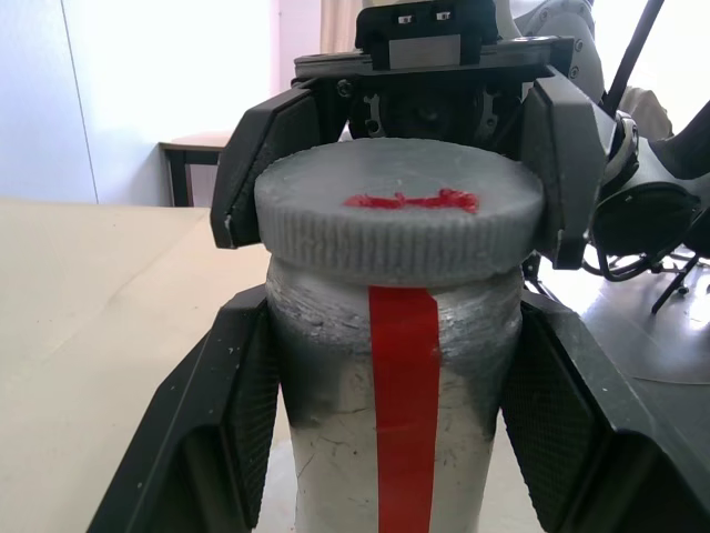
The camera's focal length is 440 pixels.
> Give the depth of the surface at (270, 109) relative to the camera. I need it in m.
0.092 metres
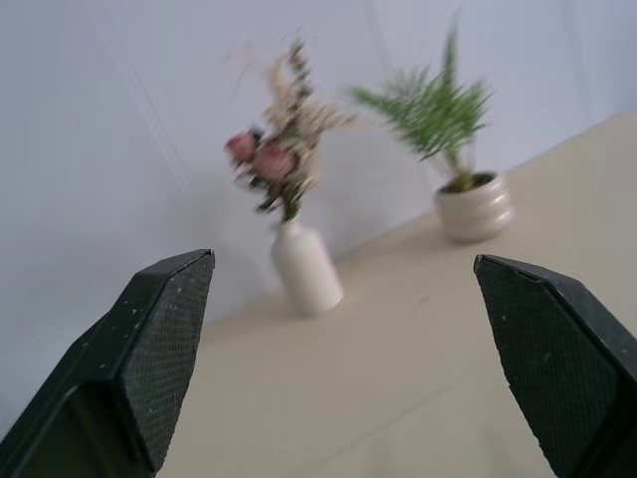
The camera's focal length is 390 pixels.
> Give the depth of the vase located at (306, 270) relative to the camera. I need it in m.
0.583 metres
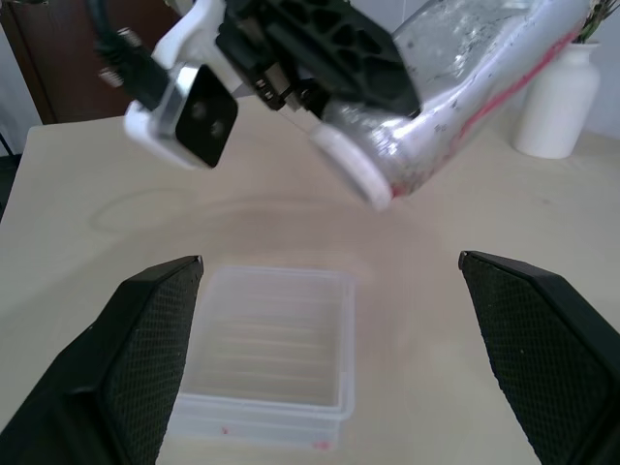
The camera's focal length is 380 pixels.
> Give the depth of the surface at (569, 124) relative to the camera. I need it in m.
0.508 metres
